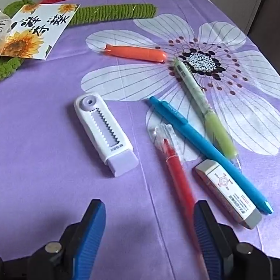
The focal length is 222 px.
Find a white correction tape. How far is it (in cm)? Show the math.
Pixel: (104, 134)
Edges: (91, 141), (119, 125)
Apparent size = sqrt((119 - 91)**2 + (141 - 125)**2) = 32 px
Real size ~ 2.5 cm
Depth = focal length * real size / apparent size = 222 * 2.5 / 32 = 17.3 cm
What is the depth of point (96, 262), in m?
0.13
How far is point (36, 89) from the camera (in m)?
0.20
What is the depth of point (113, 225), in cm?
14.5
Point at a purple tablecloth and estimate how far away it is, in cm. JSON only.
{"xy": [36, 145], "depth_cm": 16.8}
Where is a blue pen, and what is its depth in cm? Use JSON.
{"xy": [209, 152], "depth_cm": 17.4}
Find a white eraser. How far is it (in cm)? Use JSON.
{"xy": [228, 193], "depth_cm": 15.4}
